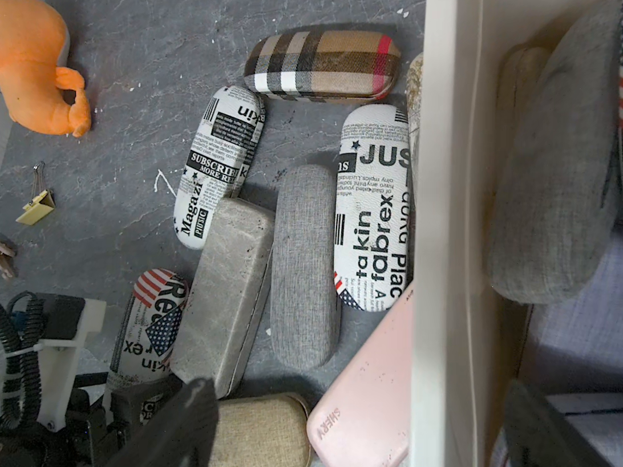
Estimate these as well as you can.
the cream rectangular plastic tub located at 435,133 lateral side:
right
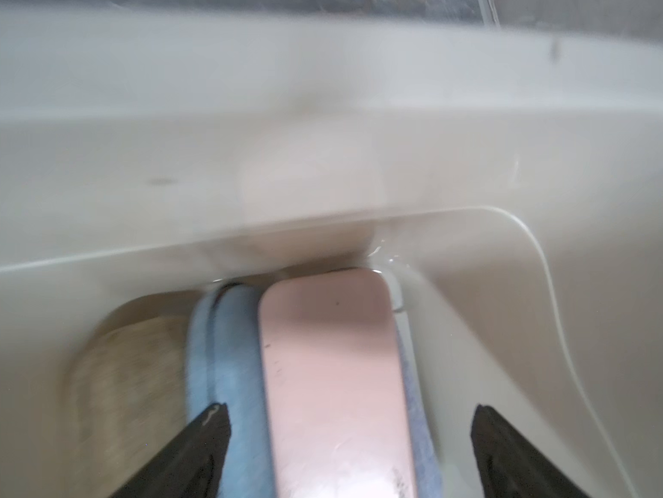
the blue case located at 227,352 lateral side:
left
